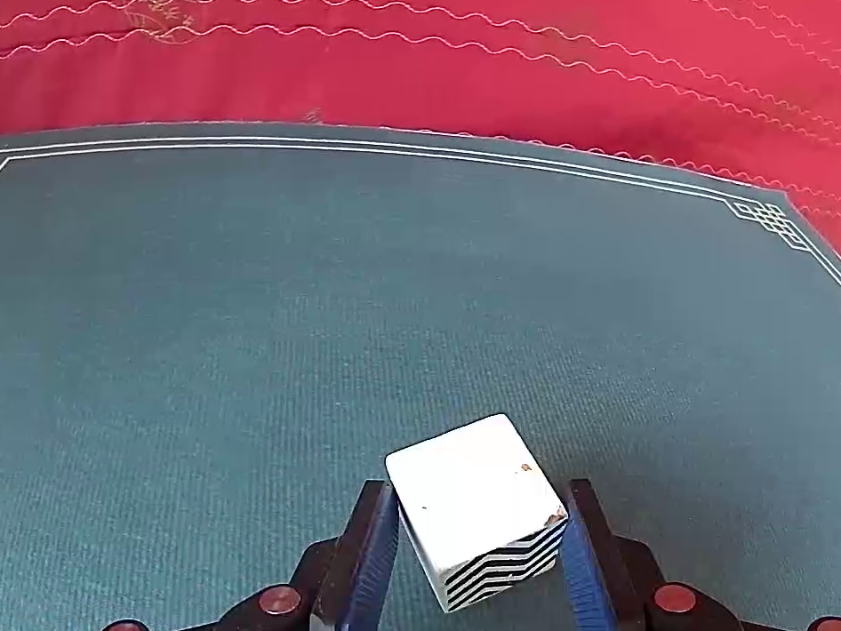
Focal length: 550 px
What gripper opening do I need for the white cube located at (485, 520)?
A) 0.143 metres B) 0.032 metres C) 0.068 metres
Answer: B) 0.032 metres
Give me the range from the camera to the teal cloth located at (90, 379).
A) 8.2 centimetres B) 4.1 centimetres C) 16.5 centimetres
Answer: C) 16.5 centimetres
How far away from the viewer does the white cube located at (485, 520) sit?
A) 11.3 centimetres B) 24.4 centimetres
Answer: A) 11.3 centimetres
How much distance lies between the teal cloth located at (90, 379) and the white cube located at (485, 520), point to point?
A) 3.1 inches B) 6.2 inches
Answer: B) 6.2 inches
